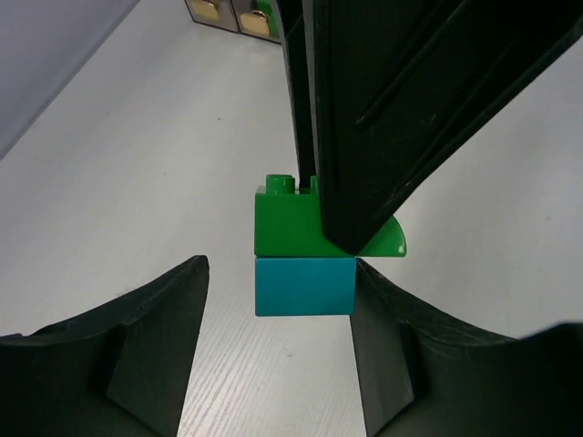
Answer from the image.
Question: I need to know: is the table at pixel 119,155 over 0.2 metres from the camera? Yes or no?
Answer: Yes

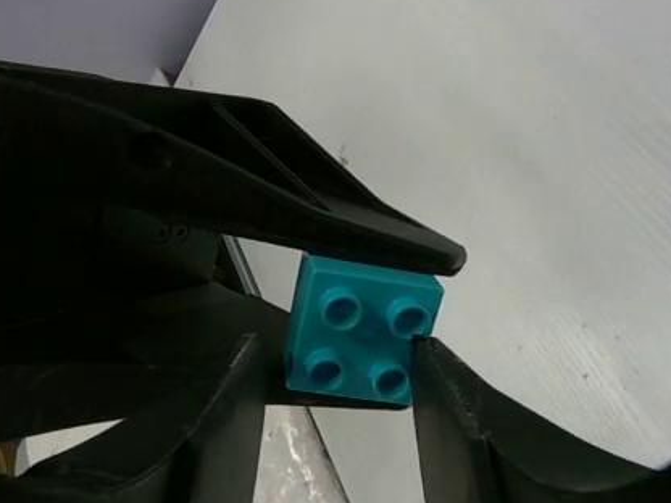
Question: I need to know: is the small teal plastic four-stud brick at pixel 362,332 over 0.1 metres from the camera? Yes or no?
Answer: Yes

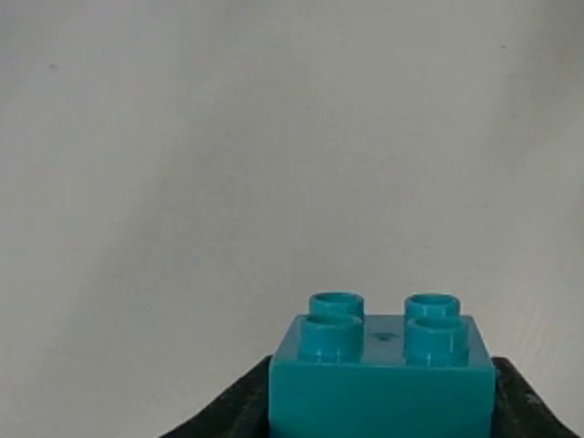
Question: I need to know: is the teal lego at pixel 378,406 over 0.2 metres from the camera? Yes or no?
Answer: No

